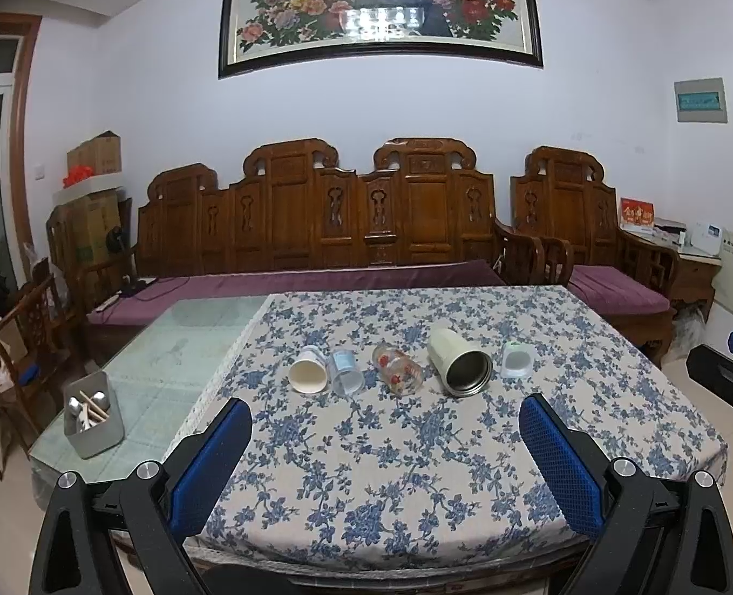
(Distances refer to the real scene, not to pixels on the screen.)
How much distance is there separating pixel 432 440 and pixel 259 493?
266 mm

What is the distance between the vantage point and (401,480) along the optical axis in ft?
1.30

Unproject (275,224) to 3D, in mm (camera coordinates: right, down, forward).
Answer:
(-490, -388, 1695)

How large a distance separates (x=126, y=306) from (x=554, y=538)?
1784mm

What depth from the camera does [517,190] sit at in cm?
157.2

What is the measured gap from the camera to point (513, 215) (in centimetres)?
162.5

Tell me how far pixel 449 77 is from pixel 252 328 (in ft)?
5.12

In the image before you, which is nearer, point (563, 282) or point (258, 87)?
point (563, 282)

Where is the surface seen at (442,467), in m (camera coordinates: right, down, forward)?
(0.104, 0.238, 0.412)

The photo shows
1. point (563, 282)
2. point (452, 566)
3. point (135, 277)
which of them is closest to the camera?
point (452, 566)

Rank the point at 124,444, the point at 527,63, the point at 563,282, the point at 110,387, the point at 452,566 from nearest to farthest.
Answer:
the point at 452,566 < the point at 124,444 < the point at 110,387 < the point at 563,282 < the point at 527,63

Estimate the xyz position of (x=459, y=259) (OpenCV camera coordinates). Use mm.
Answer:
(475, -198, 1642)

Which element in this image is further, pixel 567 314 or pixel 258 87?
pixel 258 87

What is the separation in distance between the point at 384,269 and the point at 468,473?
125.2cm

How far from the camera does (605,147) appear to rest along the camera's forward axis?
1.44m

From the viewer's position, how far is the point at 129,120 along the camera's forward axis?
5.153 ft

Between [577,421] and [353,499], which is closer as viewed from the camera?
[353,499]

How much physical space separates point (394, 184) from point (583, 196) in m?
1.08

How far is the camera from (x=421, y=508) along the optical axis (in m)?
0.35

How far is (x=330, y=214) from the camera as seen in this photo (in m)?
1.67

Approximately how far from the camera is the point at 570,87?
53.31 inches

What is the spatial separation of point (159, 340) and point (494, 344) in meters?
0.89

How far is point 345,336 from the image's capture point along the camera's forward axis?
2.562ft
